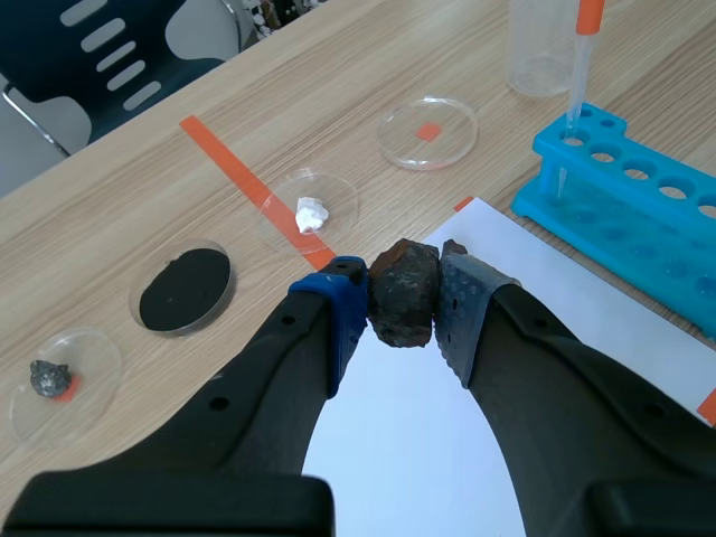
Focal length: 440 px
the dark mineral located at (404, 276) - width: 2.2 centimeters
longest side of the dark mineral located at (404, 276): 3.4 centimeters
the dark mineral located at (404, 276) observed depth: 13.5 centimeters
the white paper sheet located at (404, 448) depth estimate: 26.7 centimeters
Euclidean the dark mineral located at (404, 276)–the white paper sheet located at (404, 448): 16.8 centimeters
